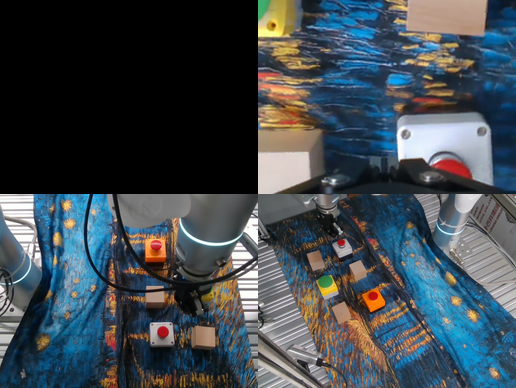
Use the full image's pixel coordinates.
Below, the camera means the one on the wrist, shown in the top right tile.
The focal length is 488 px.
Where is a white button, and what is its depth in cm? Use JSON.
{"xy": [443, 148], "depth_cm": 37.2}
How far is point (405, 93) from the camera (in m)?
0.437
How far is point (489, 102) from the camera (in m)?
0.435
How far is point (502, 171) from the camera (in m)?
0.440
